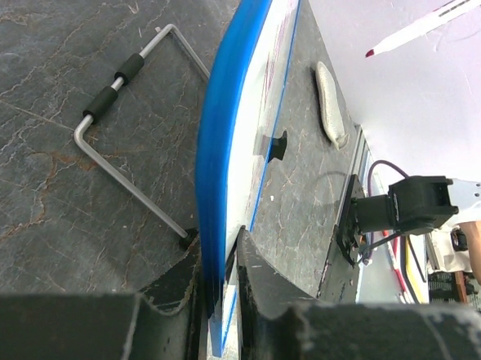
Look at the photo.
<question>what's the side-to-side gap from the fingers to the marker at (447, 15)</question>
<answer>right 13.5 centimeters</answer>
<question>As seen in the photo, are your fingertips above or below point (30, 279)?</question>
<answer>above</answer>
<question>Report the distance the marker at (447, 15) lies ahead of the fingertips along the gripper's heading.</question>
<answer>about 12.3 centimeters</answer>
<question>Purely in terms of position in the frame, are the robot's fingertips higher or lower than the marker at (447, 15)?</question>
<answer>lower</answer>
